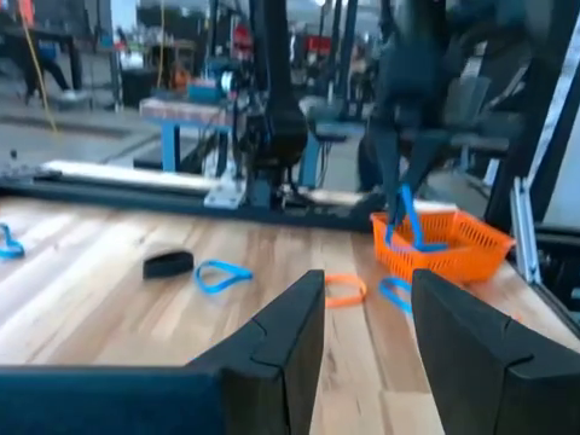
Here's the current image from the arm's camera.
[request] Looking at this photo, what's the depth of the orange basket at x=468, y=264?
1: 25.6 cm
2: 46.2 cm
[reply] 2
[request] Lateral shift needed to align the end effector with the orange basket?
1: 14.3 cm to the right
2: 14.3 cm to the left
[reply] 1
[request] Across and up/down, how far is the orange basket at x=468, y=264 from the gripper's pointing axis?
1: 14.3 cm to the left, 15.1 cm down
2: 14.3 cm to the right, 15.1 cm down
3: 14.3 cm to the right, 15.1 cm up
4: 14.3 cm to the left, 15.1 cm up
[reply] 2
